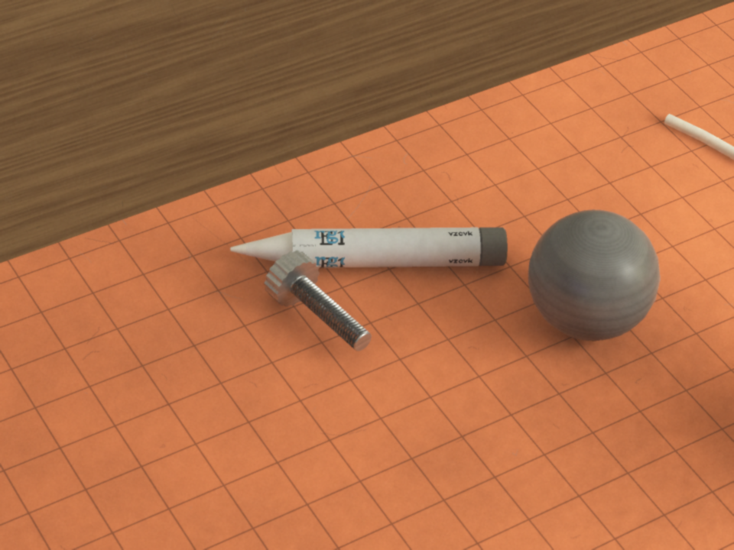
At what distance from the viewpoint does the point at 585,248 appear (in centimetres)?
79.4

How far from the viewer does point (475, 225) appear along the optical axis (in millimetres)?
880

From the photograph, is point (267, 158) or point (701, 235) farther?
point (267, 158)

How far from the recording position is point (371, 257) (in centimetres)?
84.6

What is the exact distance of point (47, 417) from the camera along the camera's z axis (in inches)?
30.93

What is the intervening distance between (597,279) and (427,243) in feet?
0.30

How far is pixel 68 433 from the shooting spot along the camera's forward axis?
78.0 centimetres

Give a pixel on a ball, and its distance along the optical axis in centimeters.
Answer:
(593, 275), 79.1 centimeters

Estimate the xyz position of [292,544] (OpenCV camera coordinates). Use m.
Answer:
(-0.029, 0.106, 0.745)

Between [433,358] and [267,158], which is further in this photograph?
[267,158]

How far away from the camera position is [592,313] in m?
0.80

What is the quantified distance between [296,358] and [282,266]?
0.04m

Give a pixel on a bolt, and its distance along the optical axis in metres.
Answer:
(301, 286), 0.824 metres

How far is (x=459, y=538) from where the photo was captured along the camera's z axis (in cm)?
75.1

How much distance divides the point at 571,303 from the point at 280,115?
1.13 m

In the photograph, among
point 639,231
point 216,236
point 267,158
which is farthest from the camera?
point 267,158

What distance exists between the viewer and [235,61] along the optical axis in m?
1.96

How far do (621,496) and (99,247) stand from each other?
262mm

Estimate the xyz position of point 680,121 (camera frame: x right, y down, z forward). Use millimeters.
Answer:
(154, -76, 931)
